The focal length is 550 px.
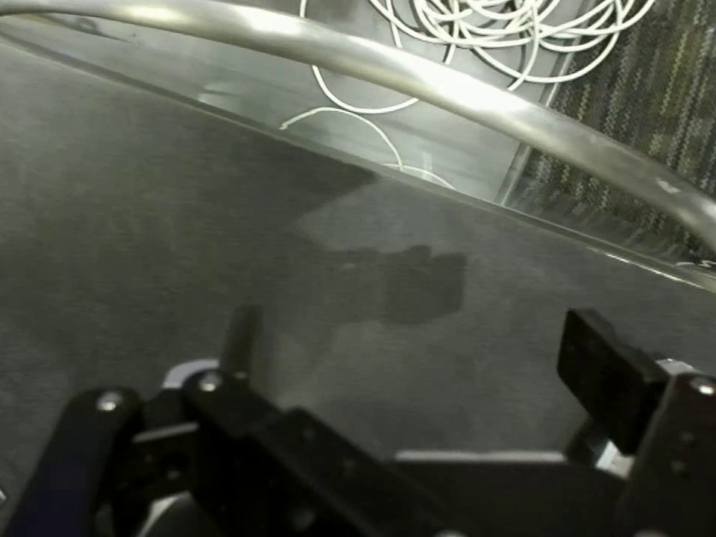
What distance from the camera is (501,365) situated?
28.0cm

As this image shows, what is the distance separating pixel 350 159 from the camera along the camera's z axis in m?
0.251

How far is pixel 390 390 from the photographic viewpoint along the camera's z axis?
0.927 feet

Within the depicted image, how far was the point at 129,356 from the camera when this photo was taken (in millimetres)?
272

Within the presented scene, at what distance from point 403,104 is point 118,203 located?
91.8 cm

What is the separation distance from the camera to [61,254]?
10.02 inches

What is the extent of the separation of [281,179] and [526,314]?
13.4 cm

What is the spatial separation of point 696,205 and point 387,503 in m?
0.337

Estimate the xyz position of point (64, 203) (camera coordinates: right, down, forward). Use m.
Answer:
(-0.138, -0.030, 0.247)

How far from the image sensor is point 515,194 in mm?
1162

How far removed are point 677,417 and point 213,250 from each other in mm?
201

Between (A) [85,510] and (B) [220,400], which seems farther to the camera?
(B) [220,400]

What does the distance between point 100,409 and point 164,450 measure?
1.6 centimetres

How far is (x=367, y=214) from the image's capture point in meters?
0.254

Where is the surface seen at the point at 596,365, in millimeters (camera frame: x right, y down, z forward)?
(62, 25, 148)

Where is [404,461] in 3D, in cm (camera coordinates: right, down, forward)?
(0.8, 3.4, 9.8)

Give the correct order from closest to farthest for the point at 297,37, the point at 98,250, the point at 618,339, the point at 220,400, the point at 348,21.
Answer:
the point at 220,400, the point at 618,339, the point at 98,250, the point at 297,37, the point at 348,21

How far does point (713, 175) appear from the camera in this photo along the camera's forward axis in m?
1.194

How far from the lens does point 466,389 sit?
0.931 feet

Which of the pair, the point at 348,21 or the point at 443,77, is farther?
the point at 348,21

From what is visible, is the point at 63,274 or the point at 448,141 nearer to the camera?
the point at 63,274

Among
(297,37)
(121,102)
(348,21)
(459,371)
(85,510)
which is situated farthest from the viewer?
(348,21)

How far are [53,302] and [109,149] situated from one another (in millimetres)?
84
